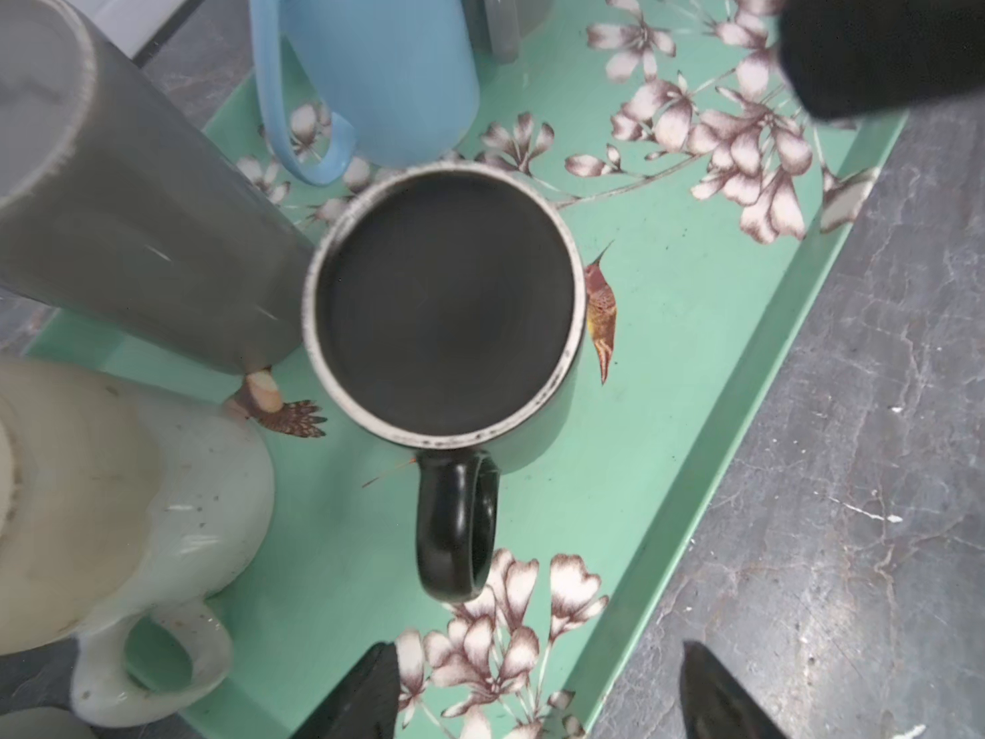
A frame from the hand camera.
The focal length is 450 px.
(1) Suppose the tall grey mug at (77, 206) was the goal and the gripper had been traveling to the right as the camera sees it. Has it stopped short or overshot?
Solution: Overshot
(2) If the blue mug at (389, 74) and the tall grey mug at (77, 206) were lined up directly in front of the lens without changing how far each is from it, which would be at least partly hidden, the blue mug at (389, 74) or the tall grey mug at (77, 206)?
Solution: The blue mug
(3) With pixel x growing to the right, is the gripper's x-coordinate smaller or larger than the blue mug at (389, 74)'s in the camera image?
Solution: Larger
(4) Judged from the camera's view, is the sentence 'the tall grey mug at (77, 206) is not on the gripper's right' false or true?
Solution: True
(5) Viewed upside down, would the blue mug at (389, 74) look higher in the photo than the tall grey mug at (77, 206)?
Solution: No
(6) If a grayscale depth render shows close things white and distant things black, which would be whiter, the blue mug at (389, 74) or the tall grey mug at (77, 206)?
Solution: The tall grey mug
